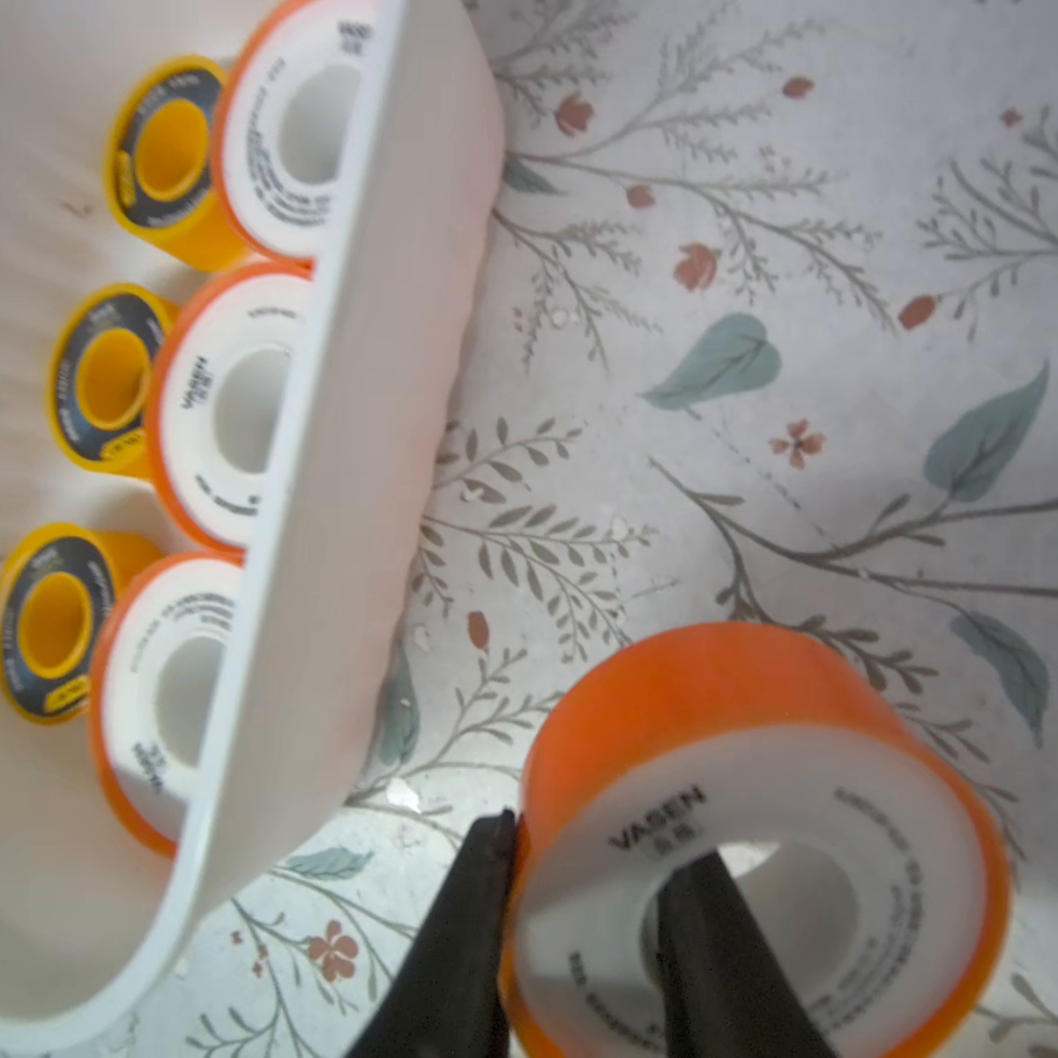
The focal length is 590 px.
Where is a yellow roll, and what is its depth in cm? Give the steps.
Location: (161, 200)
Edges: (157, 68), (180, 260)
Span in the image = √((180 − 157)² + (260 − 68)²) = 193 px
True span ≈ 5.7 cm
Distance = focal length × true span / span in the image = 590 × 5.7 / 193 = 17.4 cm
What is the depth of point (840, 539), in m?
0.137
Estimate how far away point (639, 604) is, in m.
0.149
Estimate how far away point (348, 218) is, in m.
0.103
